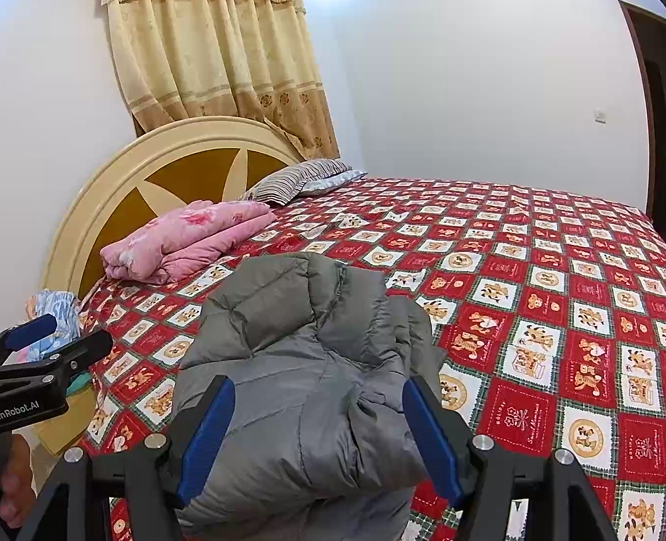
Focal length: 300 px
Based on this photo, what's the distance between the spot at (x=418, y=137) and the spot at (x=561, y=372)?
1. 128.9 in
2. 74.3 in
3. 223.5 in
2. 74.3 in

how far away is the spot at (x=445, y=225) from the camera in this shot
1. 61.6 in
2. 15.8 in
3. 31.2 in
3. 31.2 in

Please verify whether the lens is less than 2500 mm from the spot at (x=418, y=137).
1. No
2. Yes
2. Yes

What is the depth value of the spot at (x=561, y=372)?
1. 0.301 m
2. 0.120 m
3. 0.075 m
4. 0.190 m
1. 0.301 m

